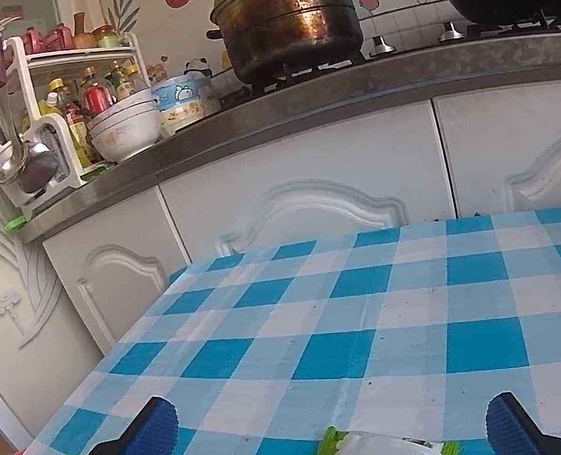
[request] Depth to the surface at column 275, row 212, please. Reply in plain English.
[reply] Depth: 539 mm.
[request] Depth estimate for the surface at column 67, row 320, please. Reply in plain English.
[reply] It's roughly 860 mm from the lens.
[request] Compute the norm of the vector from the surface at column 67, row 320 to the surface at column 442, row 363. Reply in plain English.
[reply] They're about 922 mm apart.
